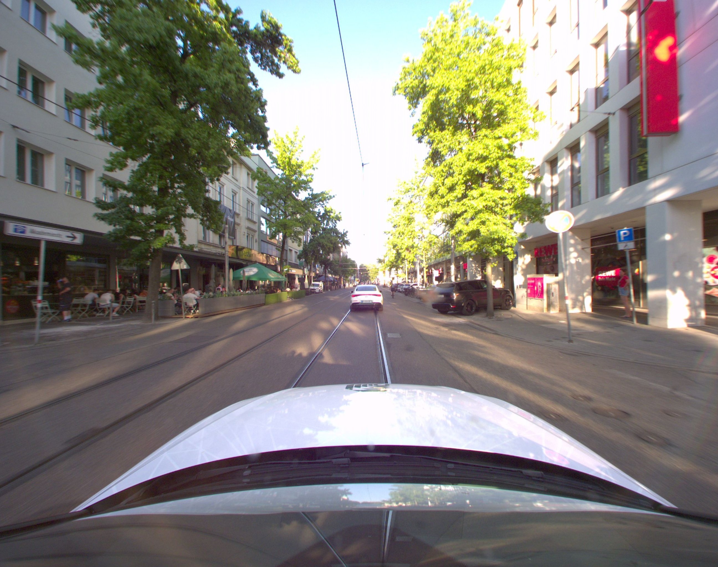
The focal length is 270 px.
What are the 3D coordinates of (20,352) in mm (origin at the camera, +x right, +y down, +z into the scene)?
(-8183, 1672, 6404)

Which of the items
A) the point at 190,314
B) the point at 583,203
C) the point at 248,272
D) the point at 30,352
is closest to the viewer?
the point at 30,352

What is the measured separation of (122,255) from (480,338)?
18488mm

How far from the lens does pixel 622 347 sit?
634cm

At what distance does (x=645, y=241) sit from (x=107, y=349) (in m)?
15.7

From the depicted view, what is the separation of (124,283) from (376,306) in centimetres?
1797

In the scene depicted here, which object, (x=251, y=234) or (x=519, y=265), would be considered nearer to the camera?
(x=519, y=265)

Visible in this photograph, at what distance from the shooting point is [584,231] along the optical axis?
12.1m

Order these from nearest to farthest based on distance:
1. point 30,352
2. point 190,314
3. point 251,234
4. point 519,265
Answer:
point 30,352, point 190,314, point 519,265, point 251,234

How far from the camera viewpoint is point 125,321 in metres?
11.6

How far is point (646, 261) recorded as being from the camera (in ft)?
28.1

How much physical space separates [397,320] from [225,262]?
1908 centimetres

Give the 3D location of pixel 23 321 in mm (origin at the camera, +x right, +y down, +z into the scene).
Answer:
(-13582, 1539, 10711)

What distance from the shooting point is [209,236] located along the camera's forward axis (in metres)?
23.2

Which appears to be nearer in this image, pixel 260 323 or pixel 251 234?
pixel 260 323

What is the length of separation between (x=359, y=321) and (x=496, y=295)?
25.8ft

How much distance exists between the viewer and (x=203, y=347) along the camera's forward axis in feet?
22.3

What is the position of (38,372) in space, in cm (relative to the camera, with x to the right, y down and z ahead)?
(-596, 163, 491)

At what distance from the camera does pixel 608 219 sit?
1045 cm

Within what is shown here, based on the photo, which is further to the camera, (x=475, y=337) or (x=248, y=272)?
(x=248, y=272)

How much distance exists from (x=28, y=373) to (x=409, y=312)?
41.7 feet

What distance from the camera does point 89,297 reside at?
12.8 m

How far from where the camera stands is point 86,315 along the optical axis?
42.6ft
